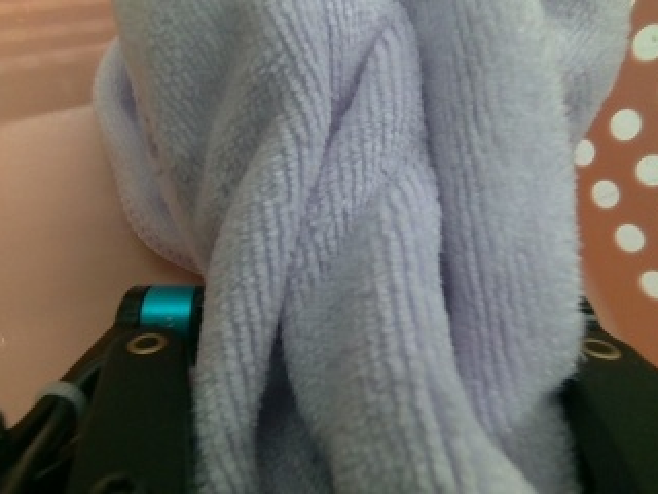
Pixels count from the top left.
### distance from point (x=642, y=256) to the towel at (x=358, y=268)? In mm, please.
About 165 mm.

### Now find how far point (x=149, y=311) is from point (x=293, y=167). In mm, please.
About 40 mm.

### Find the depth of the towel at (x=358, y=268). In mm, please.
About 65 mm.

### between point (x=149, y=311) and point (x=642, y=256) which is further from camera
Point (x=642, y=256).

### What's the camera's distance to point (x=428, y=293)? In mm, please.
About 64 mm.

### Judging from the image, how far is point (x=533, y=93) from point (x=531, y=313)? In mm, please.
About 33 mm.

